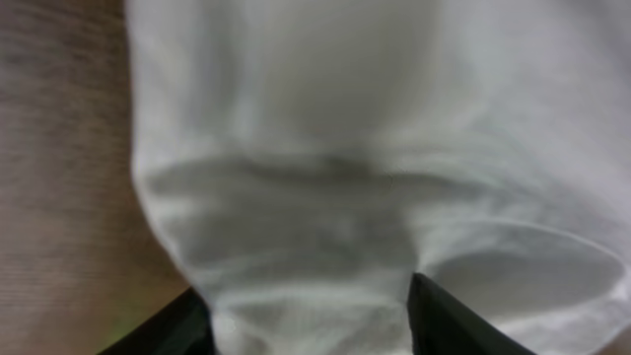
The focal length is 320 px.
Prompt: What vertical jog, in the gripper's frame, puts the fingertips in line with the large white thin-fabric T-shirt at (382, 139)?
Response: up 1.9 inches

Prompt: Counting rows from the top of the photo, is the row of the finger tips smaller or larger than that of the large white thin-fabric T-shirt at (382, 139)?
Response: larger

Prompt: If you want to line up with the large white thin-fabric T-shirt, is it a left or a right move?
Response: right

